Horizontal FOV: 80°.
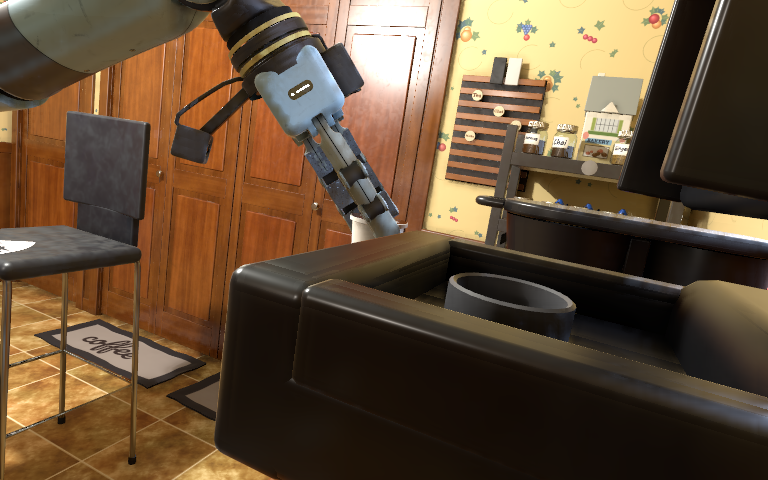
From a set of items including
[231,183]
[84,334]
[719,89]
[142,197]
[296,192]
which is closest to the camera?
[719,89]

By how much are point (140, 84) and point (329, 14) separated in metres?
1.185

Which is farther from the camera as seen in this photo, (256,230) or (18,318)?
(18,318)

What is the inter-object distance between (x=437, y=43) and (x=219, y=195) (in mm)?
1279

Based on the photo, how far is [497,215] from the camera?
1.442m

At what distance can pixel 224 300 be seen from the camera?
2337 mm

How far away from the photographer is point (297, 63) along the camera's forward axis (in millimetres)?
322

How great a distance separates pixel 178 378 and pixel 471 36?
78.58 inches

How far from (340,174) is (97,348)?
253.8 centimetres

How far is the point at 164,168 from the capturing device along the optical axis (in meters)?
2.428

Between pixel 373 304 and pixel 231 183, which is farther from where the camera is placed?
pixel 231 183

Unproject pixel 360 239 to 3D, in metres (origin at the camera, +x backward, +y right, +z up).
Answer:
(-0.375, -0.019, 0.000)

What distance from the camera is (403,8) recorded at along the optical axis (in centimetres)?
182.1

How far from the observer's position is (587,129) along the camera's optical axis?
1.430 m

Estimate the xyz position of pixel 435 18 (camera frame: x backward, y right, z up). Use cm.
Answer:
(-177.3, 20.0, 86.1)

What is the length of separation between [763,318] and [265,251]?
7.106 feet

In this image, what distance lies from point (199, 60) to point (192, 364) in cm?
152.7

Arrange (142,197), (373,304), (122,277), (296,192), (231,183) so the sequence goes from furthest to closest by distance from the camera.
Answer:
(122,277)
(231,183)
(296,192)
(142,197)
(373,304)

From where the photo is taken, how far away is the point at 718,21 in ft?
0.288

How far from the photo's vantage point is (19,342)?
2.285 meters

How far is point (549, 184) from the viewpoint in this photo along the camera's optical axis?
1653 millimetres

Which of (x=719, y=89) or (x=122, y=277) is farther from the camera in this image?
(x=122, y=277)

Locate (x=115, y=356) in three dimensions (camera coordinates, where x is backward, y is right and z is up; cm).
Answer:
(-228.5, -134.5, -58.3)
